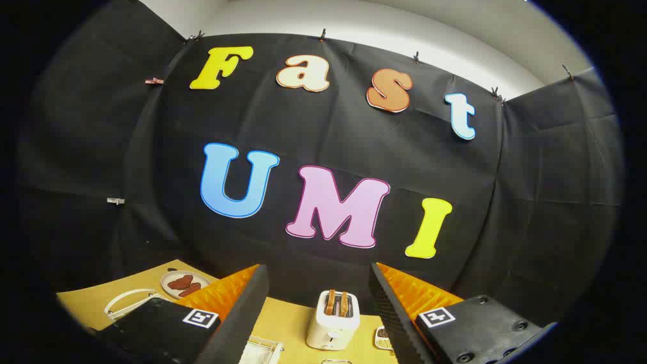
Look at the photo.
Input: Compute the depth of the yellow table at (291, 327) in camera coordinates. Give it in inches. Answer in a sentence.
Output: The yellow table at (291, 327) appears at a camera distance of 20.1 in.
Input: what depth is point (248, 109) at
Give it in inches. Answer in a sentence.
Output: From the viewpoint of this photo, point (248, 109) is 30.4 in away.
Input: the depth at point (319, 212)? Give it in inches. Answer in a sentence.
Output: The estimated depth of point (319, 212) from the camera is 29.6 in.
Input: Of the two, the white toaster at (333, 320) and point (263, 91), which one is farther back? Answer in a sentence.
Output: Of the white toaster at (333, 320) and point (263, 91), the more remote from the camera is point (263, 91).
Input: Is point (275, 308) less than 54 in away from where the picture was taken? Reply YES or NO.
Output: YES.
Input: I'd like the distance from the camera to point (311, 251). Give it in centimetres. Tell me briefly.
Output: The depth of point (311, 251) is 74.1 cm.
